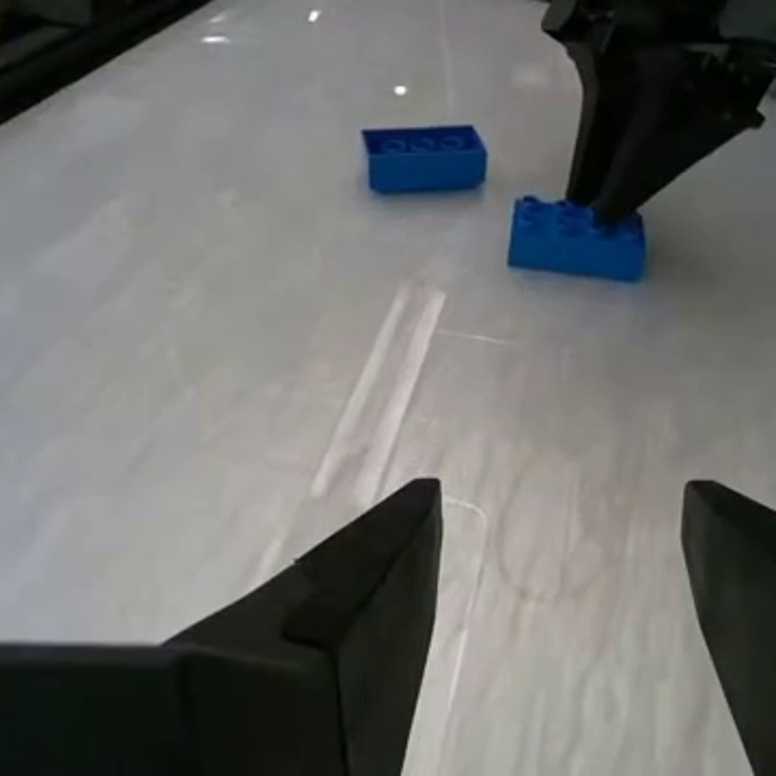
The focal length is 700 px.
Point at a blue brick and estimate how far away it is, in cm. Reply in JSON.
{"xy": [561, 240], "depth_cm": 33.1}
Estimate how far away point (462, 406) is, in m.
0.27
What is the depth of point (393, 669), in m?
0.08
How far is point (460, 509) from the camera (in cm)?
24.0
